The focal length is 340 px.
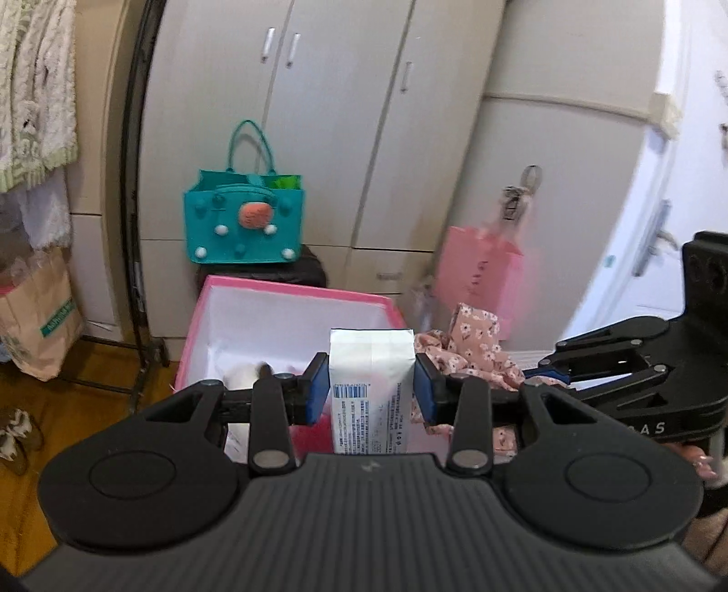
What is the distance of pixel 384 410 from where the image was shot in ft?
0.472

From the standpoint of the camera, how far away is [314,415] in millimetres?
108

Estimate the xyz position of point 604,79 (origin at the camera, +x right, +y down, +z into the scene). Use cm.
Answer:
(60.3, -51.8, 59.3)

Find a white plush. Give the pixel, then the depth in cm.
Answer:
[248, 373], 28.3 cm

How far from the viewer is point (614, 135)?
1.958 ft

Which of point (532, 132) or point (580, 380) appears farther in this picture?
point (532, 132)

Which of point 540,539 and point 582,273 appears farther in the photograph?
point 582,273

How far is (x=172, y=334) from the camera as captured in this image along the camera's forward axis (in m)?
1.063

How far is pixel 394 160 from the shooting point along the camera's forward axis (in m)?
1.058

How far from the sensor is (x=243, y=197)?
0.745 m

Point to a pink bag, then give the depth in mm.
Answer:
(482, 278), 959 mm

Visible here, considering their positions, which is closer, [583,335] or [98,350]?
[583,335]

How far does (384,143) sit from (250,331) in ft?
2.719

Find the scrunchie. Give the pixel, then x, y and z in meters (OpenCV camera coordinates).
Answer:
(473, 345), at (0.060, 0.037, 0.187)

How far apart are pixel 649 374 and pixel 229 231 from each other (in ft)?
2.736

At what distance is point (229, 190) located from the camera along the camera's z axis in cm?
72.1

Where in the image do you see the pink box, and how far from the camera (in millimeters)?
[291,291], 364 millimeters

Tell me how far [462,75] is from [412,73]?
0.193 meters

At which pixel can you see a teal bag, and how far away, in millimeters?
(243, 223), 760 millimeters

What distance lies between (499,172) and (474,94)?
307 mm

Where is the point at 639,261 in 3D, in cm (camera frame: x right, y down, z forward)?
(70.9, -5.4, 68.1)

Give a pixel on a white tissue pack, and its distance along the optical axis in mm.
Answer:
[371, 364], 147 mm

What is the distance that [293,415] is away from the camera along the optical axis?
0.103 metres
